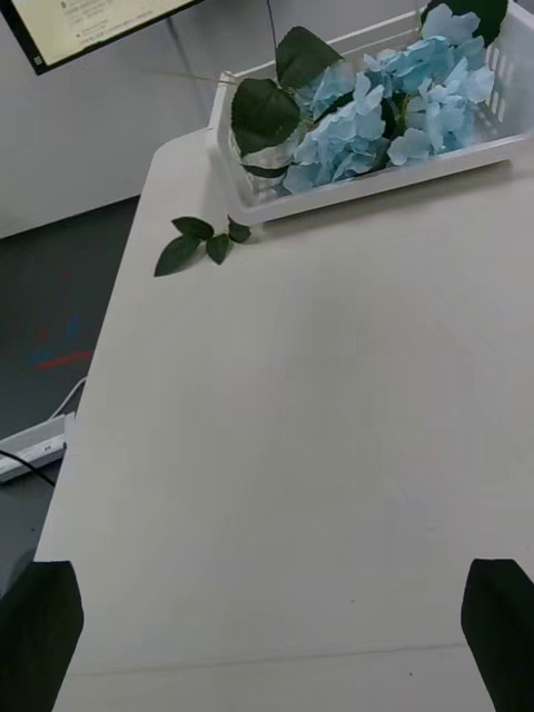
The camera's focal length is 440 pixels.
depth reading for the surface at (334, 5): 1786 millimeters.
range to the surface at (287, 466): 344 millimeters.
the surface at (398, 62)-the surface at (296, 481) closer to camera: The surface at (296, 481).
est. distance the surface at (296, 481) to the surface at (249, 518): 45 millimeters.
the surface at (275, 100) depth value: 555 millimeters.
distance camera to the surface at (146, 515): 354 millimeters.
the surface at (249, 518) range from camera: 326 millimeters.
